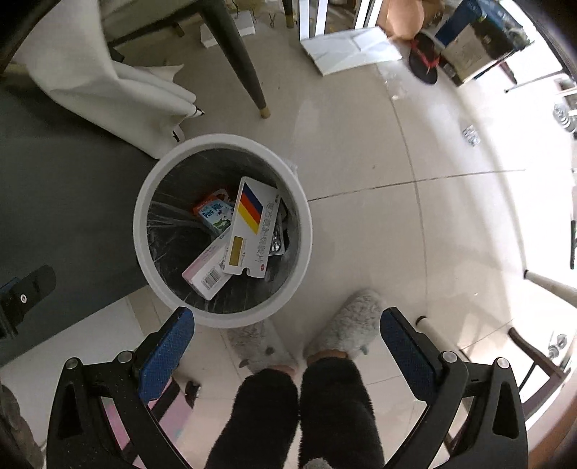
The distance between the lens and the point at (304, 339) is 56.3 cm.
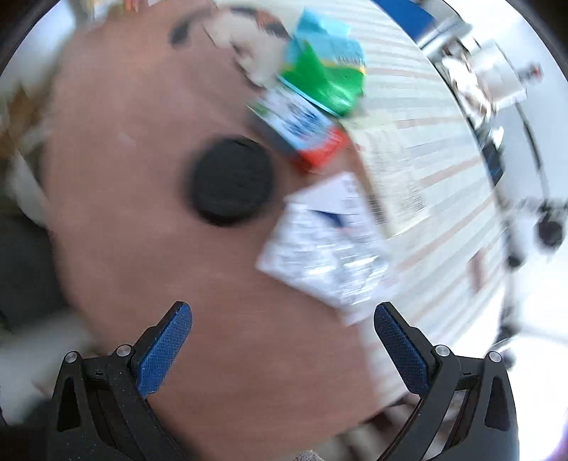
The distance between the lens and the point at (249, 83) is 19.0 cm.
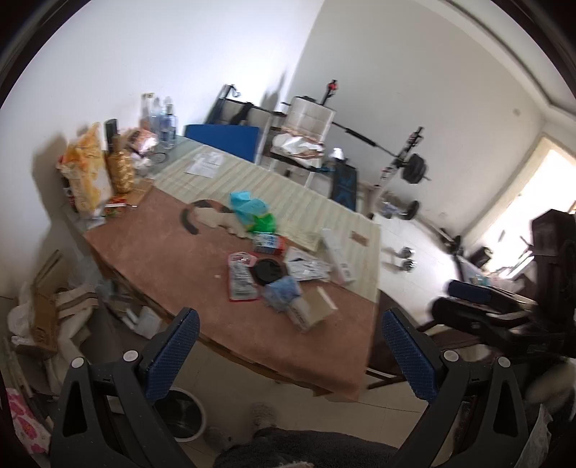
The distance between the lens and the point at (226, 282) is 56.2 cm.
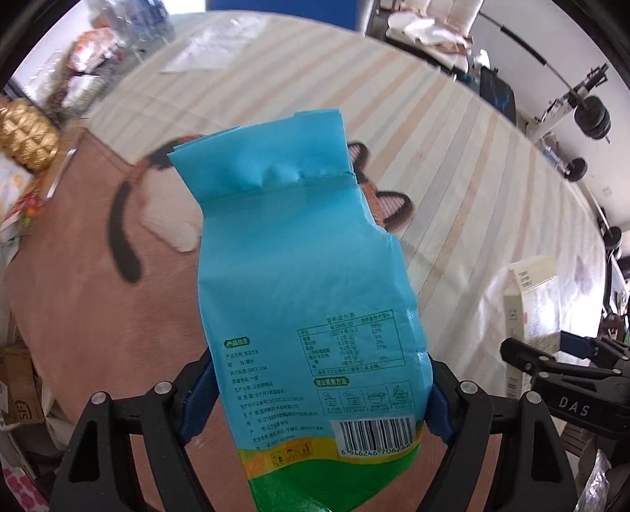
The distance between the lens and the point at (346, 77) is 31.3 cm.
